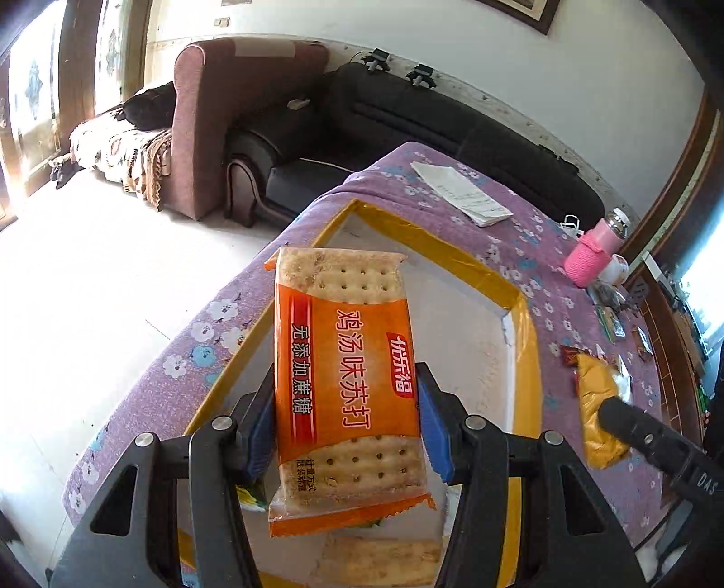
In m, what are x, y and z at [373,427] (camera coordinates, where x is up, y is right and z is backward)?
(-0.046, 0.009, -0.091)

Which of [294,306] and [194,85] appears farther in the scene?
[194,85]

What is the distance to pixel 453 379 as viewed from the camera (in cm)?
22.3

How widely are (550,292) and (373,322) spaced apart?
41.0 cm

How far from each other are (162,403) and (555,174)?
69.51 inches

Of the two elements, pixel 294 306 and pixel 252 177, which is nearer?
pixel 294 306

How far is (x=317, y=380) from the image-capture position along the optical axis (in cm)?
9.5

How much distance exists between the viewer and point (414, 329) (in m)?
0.242

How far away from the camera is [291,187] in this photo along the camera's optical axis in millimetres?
1067

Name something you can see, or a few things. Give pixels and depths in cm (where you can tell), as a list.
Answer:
- orange soda cracker pack (348, 375): 9.9 cm
- yellow pack (594, 405)
- yellow-rimmed cardboard box (434, 239): 27.4 cm

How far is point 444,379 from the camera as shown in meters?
0.221

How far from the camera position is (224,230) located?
1.288 meters

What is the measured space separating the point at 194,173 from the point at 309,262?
1.248 metres

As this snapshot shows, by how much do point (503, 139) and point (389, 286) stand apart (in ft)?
5.043

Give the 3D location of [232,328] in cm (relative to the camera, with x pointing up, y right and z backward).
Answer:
(-2.3, -8.6, -19.6)

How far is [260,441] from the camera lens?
2.98 inches

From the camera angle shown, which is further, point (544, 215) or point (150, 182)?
point (150, 182)

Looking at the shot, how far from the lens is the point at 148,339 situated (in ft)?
2.799
